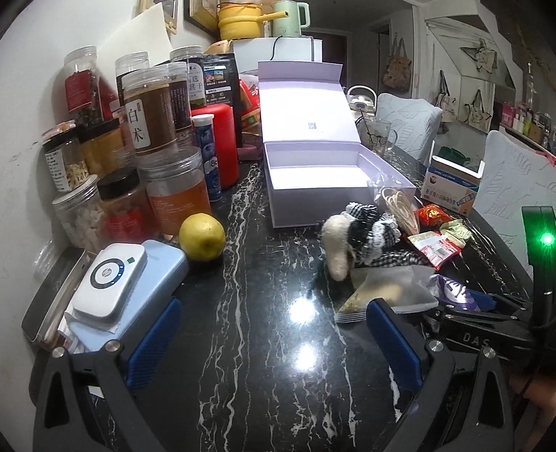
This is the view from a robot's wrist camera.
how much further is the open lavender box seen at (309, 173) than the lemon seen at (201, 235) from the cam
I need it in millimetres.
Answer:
224
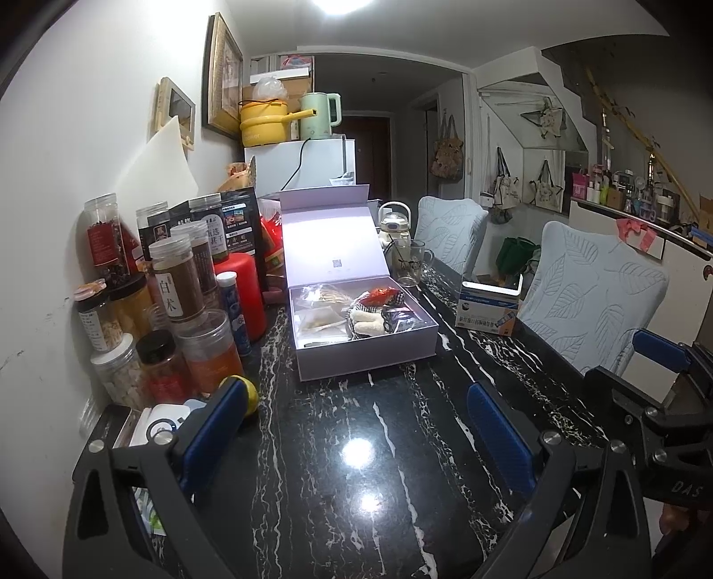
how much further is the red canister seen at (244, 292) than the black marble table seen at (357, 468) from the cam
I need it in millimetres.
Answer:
184
